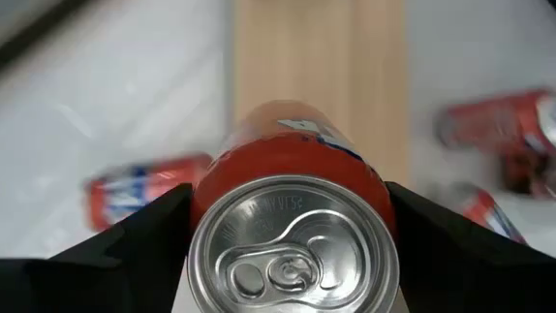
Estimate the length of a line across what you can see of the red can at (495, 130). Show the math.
True size ≈ 5.8 cm
Edge pixels: (495, 98), (495, 151)
Apparent size = 151 − 98 = 53 px
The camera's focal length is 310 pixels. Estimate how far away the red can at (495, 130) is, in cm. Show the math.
Depth = focal length × true size ÷ apparent size = 310 × 5.8 ÷ 53 = 33.9 cm
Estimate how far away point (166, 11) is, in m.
0.354
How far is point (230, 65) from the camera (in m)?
0.364
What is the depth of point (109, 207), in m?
0.274
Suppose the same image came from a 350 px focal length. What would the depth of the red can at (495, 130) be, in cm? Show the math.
Depth = focal length × true size ÷ apparent size = 350 × 5.8 ÷ 53 = 38.3 cm
